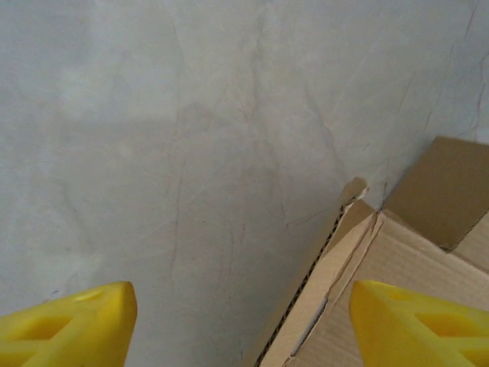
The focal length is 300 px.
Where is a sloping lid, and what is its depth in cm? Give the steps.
Location: (440, 199)
Endpoints: (416, 231), (484, 145)
Apparent size = √((484 - 416)² + (231 - 145)²) = 110 px
Physical size ≈ 4.5 cm
Depth = focal length × physical size / apparent size = 300 × 4.5 / 110 = 12.3 cm
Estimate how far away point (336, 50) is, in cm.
15.7
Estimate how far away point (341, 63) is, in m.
0.158
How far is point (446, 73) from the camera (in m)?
0.159
